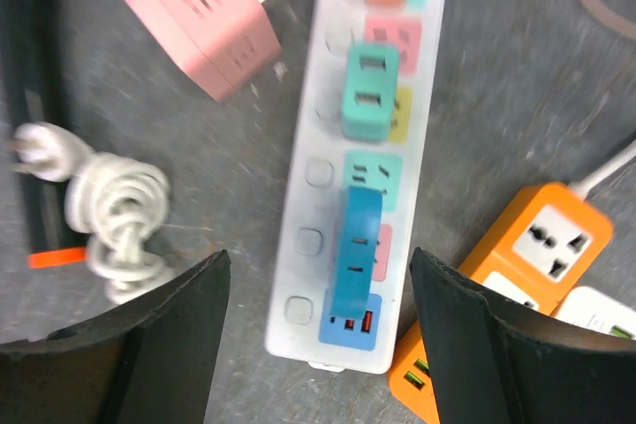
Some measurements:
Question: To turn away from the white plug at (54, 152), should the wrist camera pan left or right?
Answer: right

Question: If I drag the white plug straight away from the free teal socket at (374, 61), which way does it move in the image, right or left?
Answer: left

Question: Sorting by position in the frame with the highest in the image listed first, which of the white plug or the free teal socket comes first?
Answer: the free teal socket

